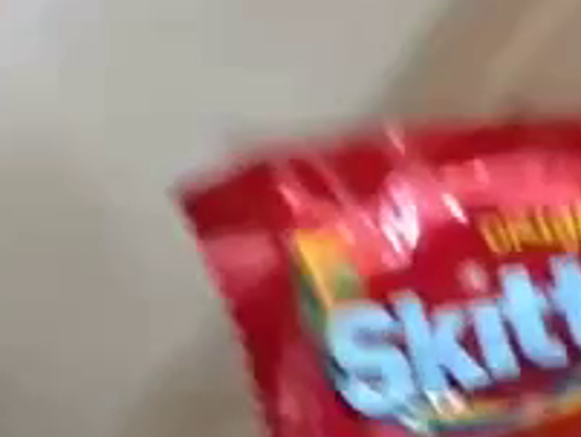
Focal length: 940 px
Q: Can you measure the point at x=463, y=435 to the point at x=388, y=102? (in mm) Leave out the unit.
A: 42
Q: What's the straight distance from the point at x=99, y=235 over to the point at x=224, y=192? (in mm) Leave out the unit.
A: 25
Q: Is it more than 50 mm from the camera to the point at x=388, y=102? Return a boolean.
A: True
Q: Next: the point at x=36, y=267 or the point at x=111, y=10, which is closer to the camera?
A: point at x=111, y=10
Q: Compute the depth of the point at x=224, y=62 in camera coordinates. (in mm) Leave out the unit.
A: 117
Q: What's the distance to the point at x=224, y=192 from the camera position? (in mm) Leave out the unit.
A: 118
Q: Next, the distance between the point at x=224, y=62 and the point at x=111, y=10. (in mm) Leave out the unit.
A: 14
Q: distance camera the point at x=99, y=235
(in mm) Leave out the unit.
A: 135
